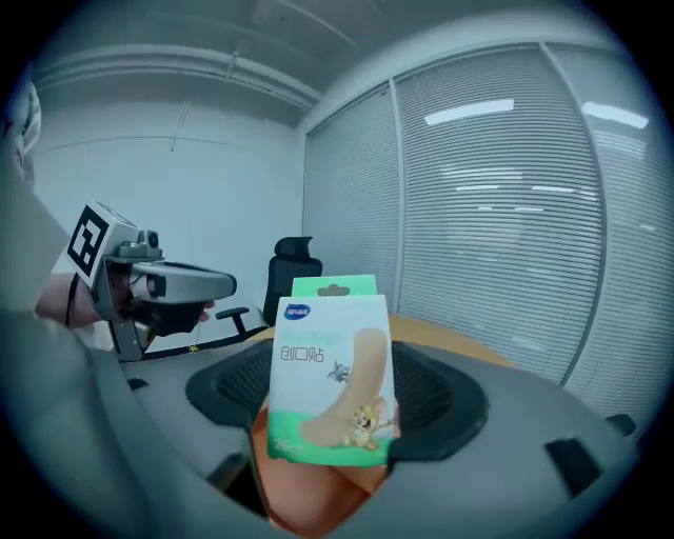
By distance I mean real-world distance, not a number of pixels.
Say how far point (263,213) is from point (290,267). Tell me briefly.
They're about 34.7 inches apart.
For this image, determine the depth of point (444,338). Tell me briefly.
About 23.1 inches.
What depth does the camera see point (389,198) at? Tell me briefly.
It's 37.3 inches away.
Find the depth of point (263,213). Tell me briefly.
About 62.9 inches.
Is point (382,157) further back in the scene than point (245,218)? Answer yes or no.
No
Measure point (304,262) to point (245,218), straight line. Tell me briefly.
Around 38.0 inches.
